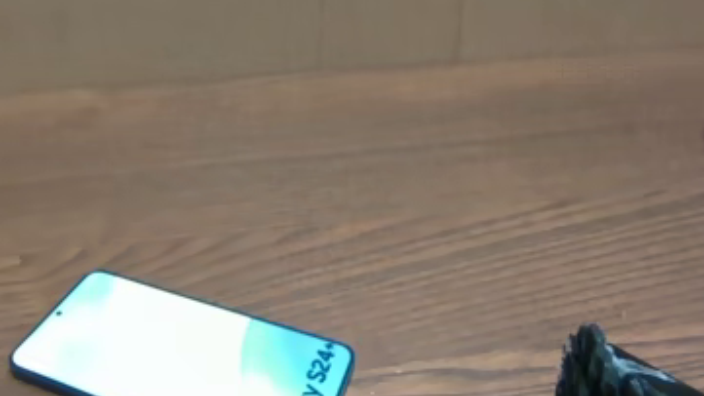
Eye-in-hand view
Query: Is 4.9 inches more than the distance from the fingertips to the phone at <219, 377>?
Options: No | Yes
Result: No
